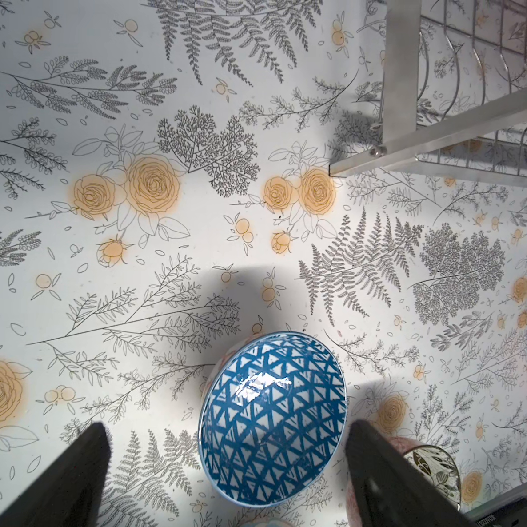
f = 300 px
The Euclidean distance from the gripper fingertips to the round blue triangle-patterned bowl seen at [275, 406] is 18.1 centimetres.
